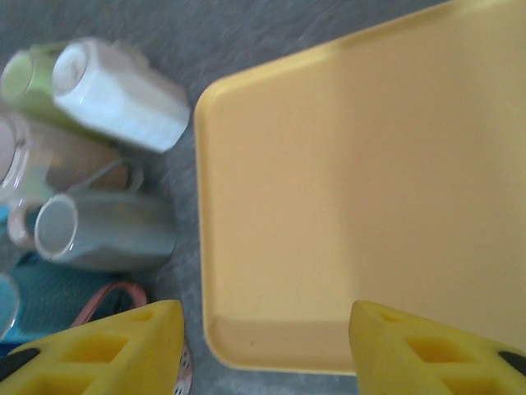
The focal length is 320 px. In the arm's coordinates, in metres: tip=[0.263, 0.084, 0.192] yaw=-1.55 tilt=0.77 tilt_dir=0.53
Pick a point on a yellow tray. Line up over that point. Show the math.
Yellow tray: pixel (362, 156)
Where the gripper would land: (363, 281)
Offset right in the picture ≈ 0.006 m
Offset up in the picture ≈ 0.100 m
Picture right, in the arm's axes = (cos(yaw), sin(yaw)) = (cos(-1.55), sin(-1.55)) = (0.021, -1.000)
Picture up, in the arm's axes = (-sin(yaw), cos(yaw)) = (1.000, 0.021)
Move = offset right · picture right + offset up · picture up = 0.006 · (0.021, -1.000) + 0.100 · (1.000, 0.021) = (0.100, -0.004) m
New position = tip + move = (0.263, 0.084) + (0.100, -0.004) = (0.363, 0.080) m
Distance to move = √(0.100² + (-0.004)²) = 0.100 m
Already lined up (within 0.02 m)? 0.100 ≥ 0.02, so no
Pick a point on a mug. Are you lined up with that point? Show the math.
Mug: pixel (104, 230)
Where the gripper would land: (363, 281)
Offset right in the picture ≈ -0.191 m
Offset up in the picture ≈ 0.040 m
Picture right, in the arm's axes = (cos(yaw), sin(yaw)) = (cos(-1.55), sin(-1.55)) = (0.021, -1.000)
Picture up, in the arm's axes = (-sin(yaw), cos(yaw)) = (1.000, 0.021)
Move = offset right · picture right + offset up · picture up = -0.191 · (0.021, -1.000) + 0.040 · (1.000, 0.021) = (0.036, 0.192) m
New position = tip + move = (0.263, 0.084) + (0.036, 0.192) = (0.299, 0.276) m
Distance to move = √(0.036² + 0.192²) = 0.195 m
Lined up (within 0.02 m)? 0.195 ≥ 0.02, so no
